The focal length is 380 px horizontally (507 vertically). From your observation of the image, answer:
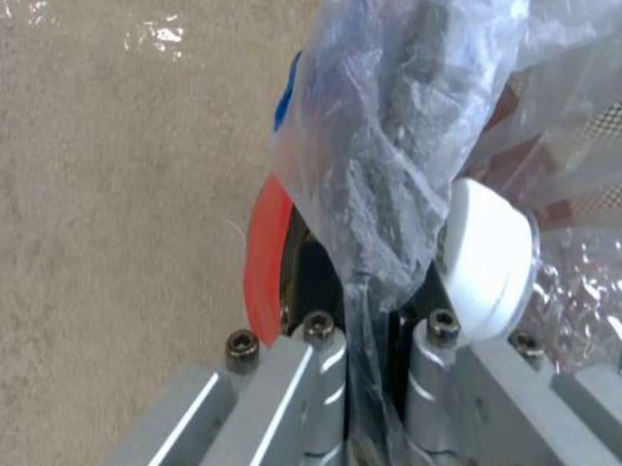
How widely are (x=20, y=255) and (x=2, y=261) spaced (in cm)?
1.6

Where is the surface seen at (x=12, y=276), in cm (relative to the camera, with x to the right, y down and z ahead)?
(-30.1, 3.3, 39.0)

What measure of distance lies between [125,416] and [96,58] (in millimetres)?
295

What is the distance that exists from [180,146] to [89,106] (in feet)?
0.33

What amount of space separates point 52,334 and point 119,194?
126mm

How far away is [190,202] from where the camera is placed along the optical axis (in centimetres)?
44.1

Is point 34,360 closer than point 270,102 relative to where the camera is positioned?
Yes

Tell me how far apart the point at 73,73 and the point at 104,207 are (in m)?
0.12

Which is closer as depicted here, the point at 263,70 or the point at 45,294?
the point at 45,294

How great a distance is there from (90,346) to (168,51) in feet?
0.86

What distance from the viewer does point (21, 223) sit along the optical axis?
397 mm

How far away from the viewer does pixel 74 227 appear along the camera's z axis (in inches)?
16.10

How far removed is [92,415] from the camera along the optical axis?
0.40 metres

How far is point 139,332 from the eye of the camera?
0.41 m

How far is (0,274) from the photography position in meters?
0.39

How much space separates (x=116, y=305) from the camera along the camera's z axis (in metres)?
0.41

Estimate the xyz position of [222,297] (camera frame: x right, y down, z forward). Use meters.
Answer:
(-0.100, 0.055, 0.438)

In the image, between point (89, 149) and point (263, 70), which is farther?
point (263, 70)

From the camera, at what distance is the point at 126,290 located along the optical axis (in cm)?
41.5

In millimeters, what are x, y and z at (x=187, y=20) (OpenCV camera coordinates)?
(-147, -190, 460)

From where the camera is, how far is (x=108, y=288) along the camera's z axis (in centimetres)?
41.1
